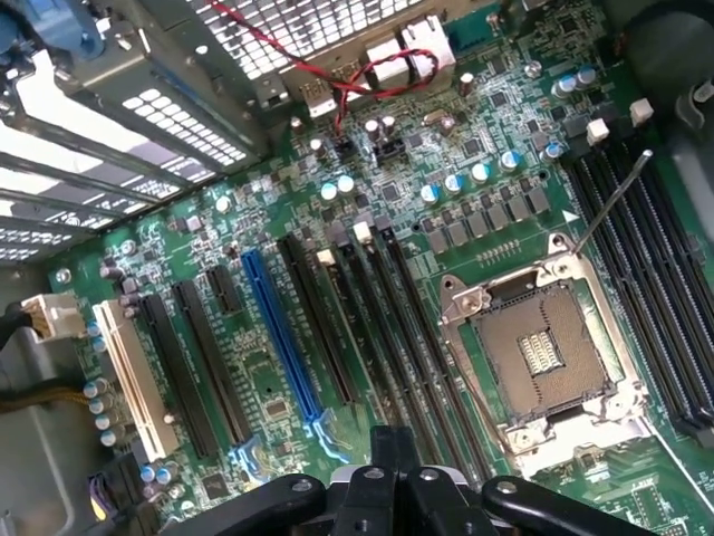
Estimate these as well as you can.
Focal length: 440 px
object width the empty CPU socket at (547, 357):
5 cm.
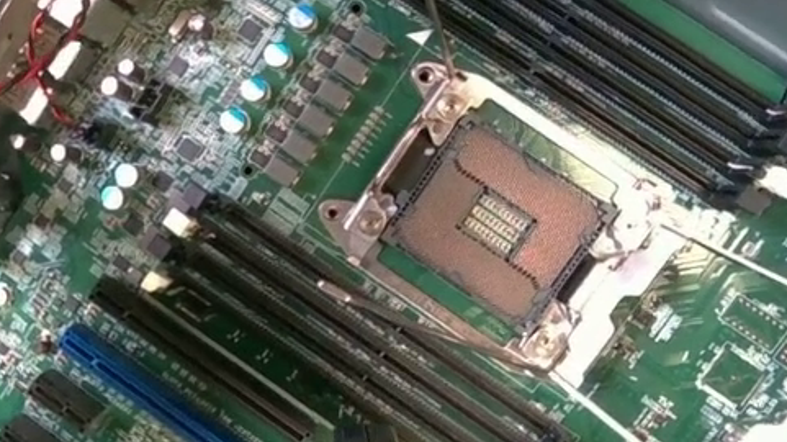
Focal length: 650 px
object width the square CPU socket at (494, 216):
6 cm.
